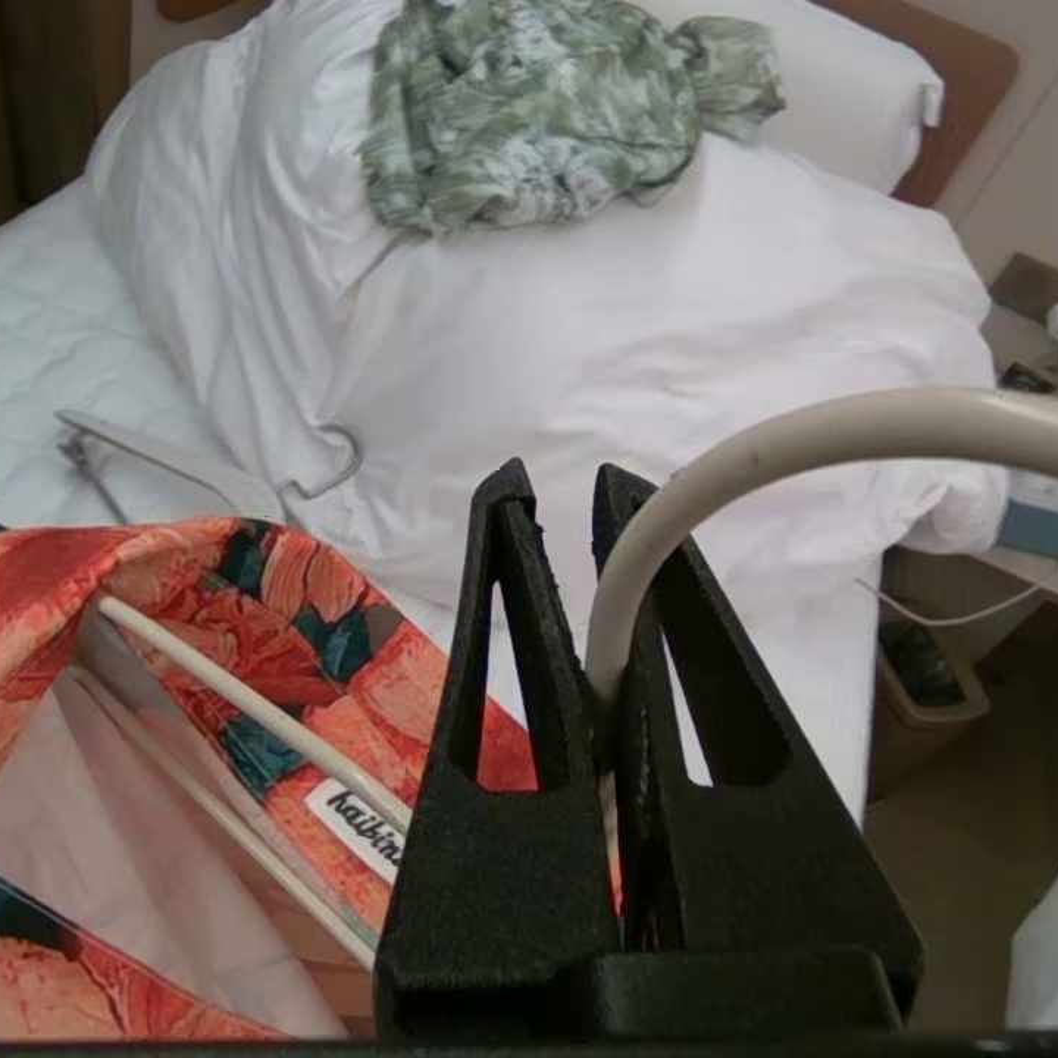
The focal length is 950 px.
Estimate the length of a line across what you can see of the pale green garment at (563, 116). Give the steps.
Physical size ≈ 40.1 cm
Endpoints: (372, 116), (767, 116)
Size in the image = 767 − 372 = 395 px
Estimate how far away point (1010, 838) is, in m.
1.647
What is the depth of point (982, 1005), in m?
1.422
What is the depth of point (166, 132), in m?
1.085
